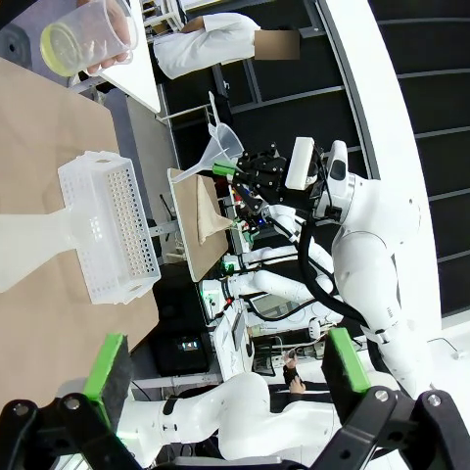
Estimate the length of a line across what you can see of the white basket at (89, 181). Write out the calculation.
Actual size: about 28.8 cm
Edge pixels: (90, 152), (128, 301)
Apparent size = sqrt((128 - 90)^2 + (301 - 152)^2) = 154 px
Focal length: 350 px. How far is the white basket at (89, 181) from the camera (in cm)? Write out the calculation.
Depth = focal length * actual size / apparent size = 350 * 28.8 / 154 = 65.5 cm
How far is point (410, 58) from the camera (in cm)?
378.2
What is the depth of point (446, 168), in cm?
390.4
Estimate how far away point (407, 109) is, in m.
3.890
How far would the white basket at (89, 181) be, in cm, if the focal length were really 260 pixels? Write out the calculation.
Depth = focal length * actual size / apparent size = 260 * 28.8 / 154 = 48.6 cm
